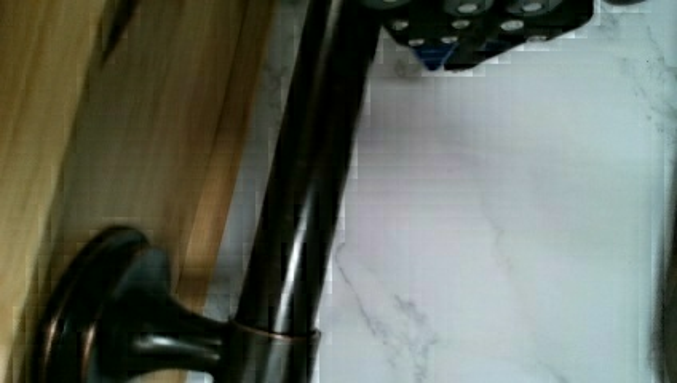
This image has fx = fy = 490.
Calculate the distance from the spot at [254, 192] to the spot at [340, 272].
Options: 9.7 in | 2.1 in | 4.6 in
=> 2.1 in
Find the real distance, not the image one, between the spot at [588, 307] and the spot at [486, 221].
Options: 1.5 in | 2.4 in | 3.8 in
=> 2.4 in
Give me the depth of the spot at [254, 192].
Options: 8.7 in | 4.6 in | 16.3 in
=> 8.7 in
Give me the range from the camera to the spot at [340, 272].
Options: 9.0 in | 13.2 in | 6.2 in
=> 9.0 in
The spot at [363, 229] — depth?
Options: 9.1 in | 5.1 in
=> 9.1 in
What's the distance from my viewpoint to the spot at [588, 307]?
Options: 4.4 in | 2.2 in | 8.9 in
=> 8.9 in
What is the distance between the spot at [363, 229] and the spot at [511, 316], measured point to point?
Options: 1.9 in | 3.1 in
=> 3.1 in
